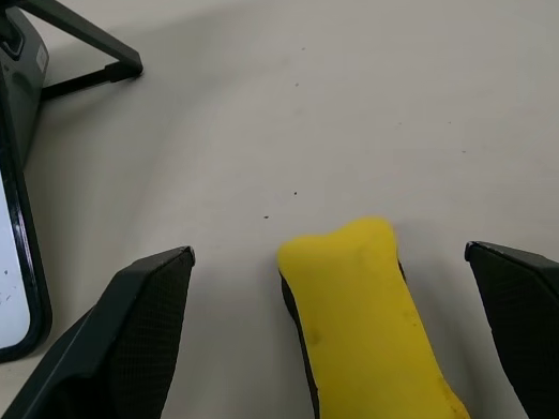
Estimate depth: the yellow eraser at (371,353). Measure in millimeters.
99 mm.
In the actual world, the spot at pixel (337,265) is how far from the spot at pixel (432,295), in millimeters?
31 mm.
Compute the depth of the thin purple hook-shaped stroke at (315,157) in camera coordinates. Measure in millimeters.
Not in this picture.
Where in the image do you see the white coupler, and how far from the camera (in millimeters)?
No white coupler in this image.
